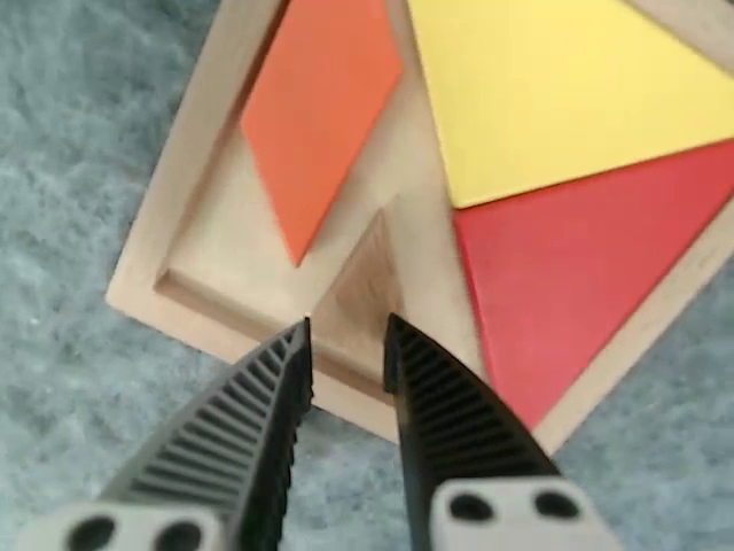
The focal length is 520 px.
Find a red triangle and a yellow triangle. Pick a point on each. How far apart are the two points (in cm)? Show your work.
Red triangle: pixel (574, 276), depth ≈ 11.6 cm
Yellow triangle: pixel (549, 92), depth ≈ 10.3 cm
Difference in the image plane ≈ 3.8 cm
Depth difference = 11.6 − 10.3 = 1.3 cm
Distance = √(difference in the image plane² + depth difference²) = √(3.8² + 1.3²) = 4.0 cm
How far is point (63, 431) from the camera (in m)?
0.145
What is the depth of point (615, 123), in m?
0.104
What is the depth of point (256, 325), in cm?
12.9
